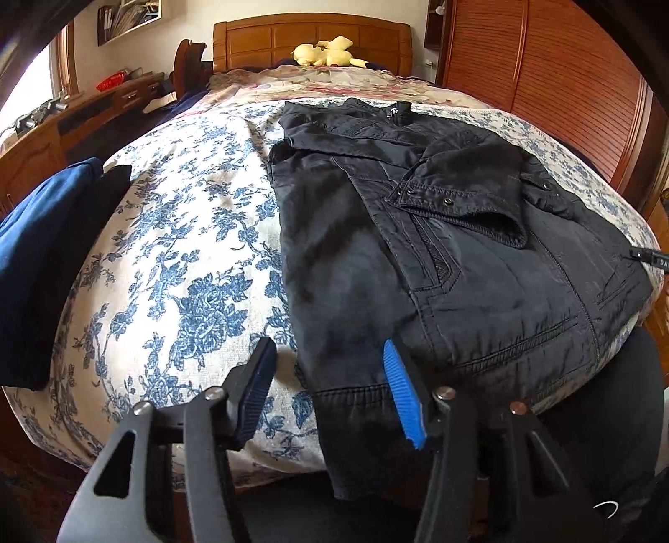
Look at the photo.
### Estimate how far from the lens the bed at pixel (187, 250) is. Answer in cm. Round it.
Approx. 18 cm.

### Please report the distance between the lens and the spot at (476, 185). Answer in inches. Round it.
Approx. 10 in.

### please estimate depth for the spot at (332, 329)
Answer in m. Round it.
Approx. 0.13 m.

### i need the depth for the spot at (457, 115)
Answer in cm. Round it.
Approx. 68 cm.

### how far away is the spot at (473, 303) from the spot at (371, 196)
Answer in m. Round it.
Approx. 0.14 m.

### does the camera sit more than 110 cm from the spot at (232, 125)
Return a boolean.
False

